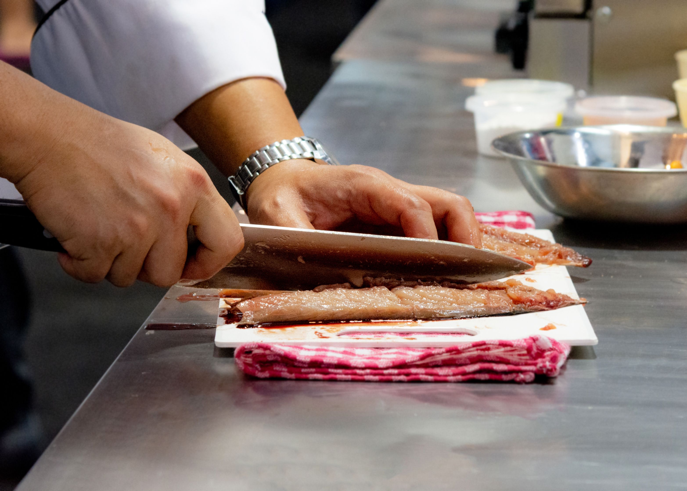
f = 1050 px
Prompt: Where along the depth axis is the plastic container lid at column 626, row 107, counting from the camera? In centimetres, please. Answer in JSON.
Response: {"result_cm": 113.2}

Prompt: Less than 50 centimetres from the camera: is that where the white plastic cutting board at column 435, row 331 is? Answer in JSON.
Response: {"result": false}

Prompt: Estimate how far from the lens the clear plastic container at column 512, row 115 is. In centimetres, please. Answer in JSON.
Response: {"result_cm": 106.8}

Prompt: Estimate the camera's range to the raw fish fillet at column 401, row 303. In centimetres, please. Answer in JSON.
Response: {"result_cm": 67.1}

Prompt: How far would I have to move to get from the folded cloth towel at column 407, row 360 to the white plastic cutting board at column 435, row 331 in a straight line? In centimetres, please. Answer in JSON.
Response: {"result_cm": 4.7}

